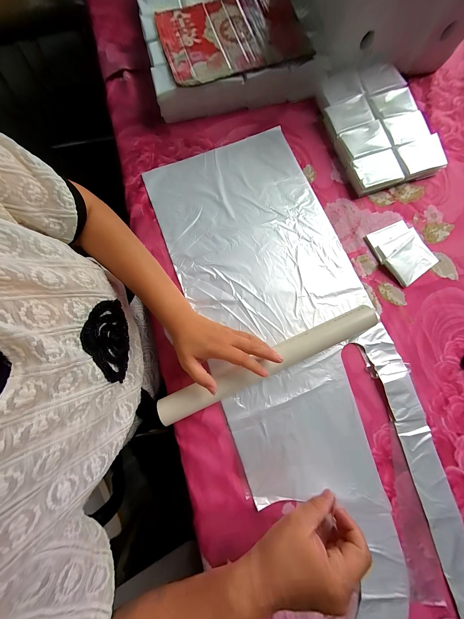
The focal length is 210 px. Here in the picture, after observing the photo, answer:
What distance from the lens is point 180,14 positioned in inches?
14.61

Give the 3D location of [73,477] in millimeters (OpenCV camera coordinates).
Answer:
(-152, 161, 199)

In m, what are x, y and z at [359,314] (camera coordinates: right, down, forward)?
(0.202, 0.009, 0.328)

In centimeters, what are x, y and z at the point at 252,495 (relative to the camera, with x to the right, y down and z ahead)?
(3.0, 27.2, 30.3)

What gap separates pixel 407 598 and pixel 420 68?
2.998ft

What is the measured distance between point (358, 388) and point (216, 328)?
0.255 metres

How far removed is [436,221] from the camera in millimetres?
395

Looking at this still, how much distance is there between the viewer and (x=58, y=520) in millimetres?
178

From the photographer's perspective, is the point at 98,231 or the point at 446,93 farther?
the point at 446,93

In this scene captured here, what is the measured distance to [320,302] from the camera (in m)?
0.367

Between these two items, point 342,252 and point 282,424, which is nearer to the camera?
point 282,424

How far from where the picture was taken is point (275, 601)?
0.617 ft

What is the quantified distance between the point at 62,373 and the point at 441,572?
54.2 centimetres

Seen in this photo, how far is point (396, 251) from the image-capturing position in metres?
0.372

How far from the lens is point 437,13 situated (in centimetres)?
36.1

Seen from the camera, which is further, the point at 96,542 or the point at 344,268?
the point at 344,268

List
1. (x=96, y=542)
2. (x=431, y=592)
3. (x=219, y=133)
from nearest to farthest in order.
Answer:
(x=96, y=542) < (x=431, y=592) < (x=219, y=133)

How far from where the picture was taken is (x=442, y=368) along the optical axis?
0.344 meters

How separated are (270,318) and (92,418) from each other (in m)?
0.275

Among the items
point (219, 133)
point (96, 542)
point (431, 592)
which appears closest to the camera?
point (96, 542)

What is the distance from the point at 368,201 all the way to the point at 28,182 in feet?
1.686

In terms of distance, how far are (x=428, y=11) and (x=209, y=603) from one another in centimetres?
88.5

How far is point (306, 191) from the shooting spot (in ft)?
1.335
